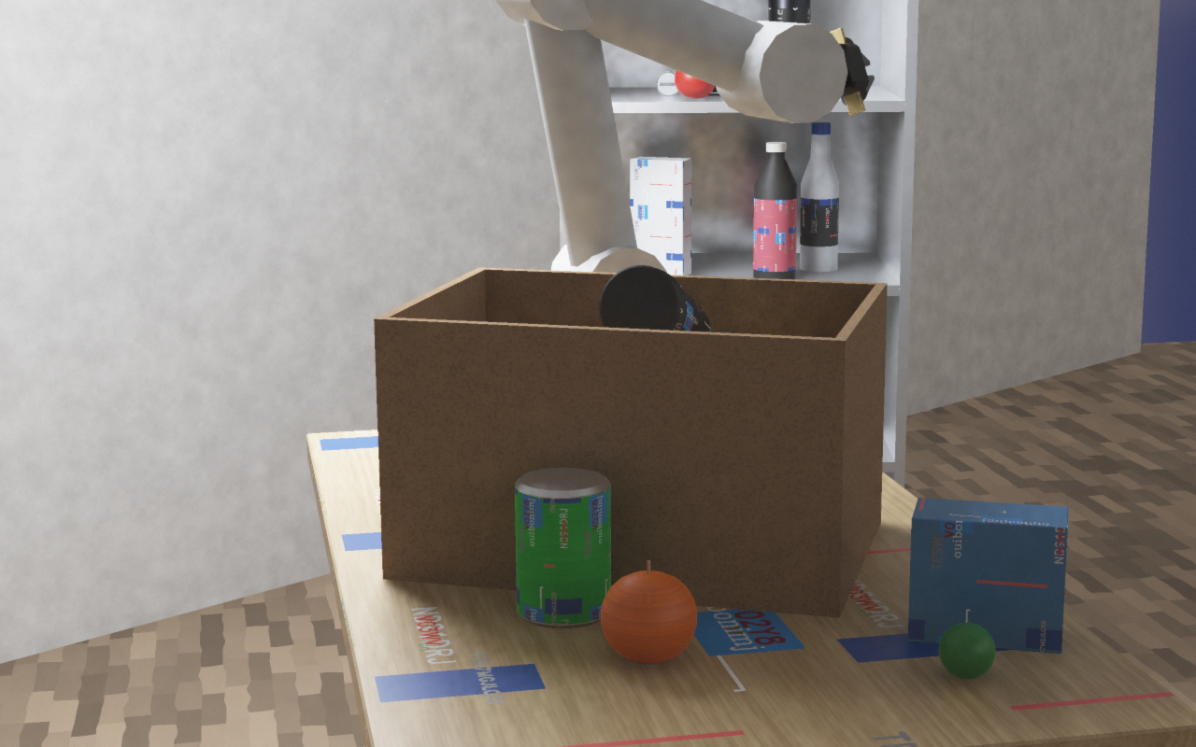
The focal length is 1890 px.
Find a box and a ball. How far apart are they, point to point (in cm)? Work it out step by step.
Box: pixel (989, 571), depth ≈ 138.9 cm
Ball: pixel (967, 650), depth ≈ 132.3 cm
Gap in the image plane ≈ 5.6 cm
Depth gap = 138.9 − 132.3 = 6.6 cm
Distance = √(gap in the image plane² + depth gap²) = √(5.6² + 6.6²) = 8.7 cm
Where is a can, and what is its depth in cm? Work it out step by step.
Pixel: (562, 546)
Opposite edges: (562, 468), (562, 627)
Size in the image = 627 − 468 = 159 px
Real size ≈ 12.3 cm
Distance from the camera = focal length × real size ÷ size in the image = 1890 × 12.3 ÷ 159 = 146.2 cm
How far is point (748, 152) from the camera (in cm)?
312.9
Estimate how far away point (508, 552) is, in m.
1.531
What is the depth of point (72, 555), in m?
3.738
